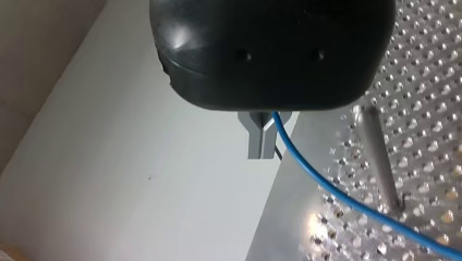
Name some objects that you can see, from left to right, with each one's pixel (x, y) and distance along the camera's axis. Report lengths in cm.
metal rod: [367, 121], 16.4 cm
perforated metal sheet: [416, 88], 32.0 cm

